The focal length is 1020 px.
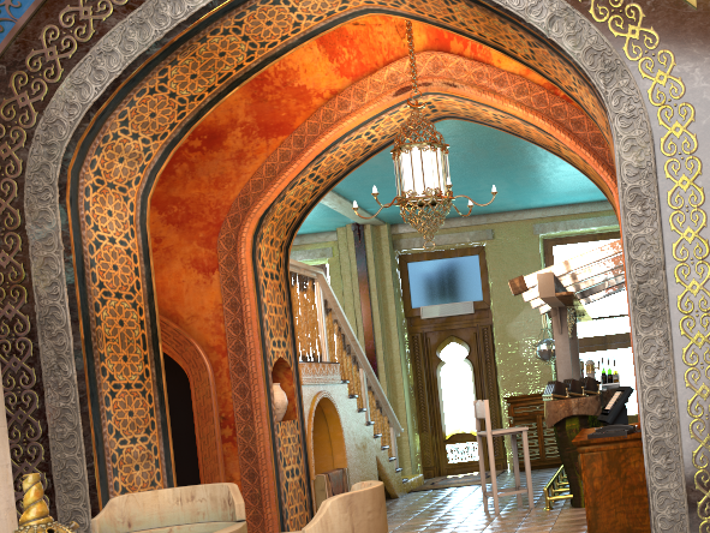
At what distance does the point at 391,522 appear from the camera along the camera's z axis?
39.9 feet

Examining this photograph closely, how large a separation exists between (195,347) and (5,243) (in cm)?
324

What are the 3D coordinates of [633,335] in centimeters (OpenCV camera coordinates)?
(176, 42, 647)

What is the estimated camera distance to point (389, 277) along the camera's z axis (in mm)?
17896

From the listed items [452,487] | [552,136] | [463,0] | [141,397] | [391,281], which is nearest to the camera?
[463,0]

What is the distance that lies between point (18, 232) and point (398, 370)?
1068 cm

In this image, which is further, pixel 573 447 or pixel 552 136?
pixel 573 447

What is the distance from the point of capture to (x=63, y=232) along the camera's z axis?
295 inches

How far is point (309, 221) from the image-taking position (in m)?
17.4

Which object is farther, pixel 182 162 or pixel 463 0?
pixel 182 162

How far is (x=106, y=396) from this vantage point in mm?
7585

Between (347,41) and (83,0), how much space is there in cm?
313

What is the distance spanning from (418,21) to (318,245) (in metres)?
10.6

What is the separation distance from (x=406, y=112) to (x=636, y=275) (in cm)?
478

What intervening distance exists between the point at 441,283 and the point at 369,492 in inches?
587

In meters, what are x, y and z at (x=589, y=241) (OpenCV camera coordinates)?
(3.93, -0.48, 17.53)

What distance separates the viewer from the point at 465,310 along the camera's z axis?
58.7ft

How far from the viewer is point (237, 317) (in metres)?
10.5

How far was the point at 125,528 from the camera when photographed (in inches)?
185

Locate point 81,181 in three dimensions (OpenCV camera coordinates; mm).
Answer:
(-1756, -526, 7691)

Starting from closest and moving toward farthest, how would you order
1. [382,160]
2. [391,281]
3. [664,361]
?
[664,361] < [382,160] < [391,281]

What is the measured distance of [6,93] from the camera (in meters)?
7.70

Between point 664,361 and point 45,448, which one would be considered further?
point 45,448
